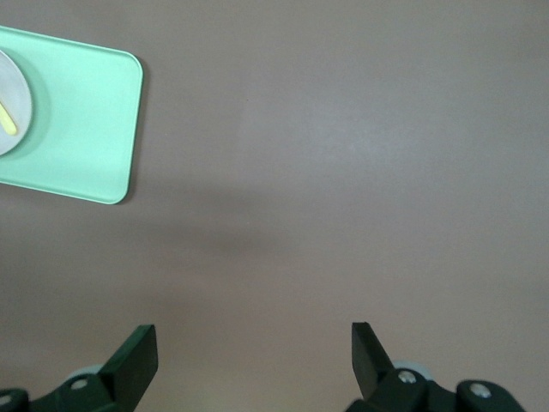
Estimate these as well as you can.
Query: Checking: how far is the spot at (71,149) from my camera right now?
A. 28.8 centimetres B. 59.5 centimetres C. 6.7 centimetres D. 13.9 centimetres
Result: B.
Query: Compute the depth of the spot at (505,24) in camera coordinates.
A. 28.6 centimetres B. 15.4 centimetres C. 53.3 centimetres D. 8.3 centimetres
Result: C.
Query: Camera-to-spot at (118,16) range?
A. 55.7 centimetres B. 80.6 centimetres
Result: A.
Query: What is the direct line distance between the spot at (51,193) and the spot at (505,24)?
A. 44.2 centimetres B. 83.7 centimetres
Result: B.
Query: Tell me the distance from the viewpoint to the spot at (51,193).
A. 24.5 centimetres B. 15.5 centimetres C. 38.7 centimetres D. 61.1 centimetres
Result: D.
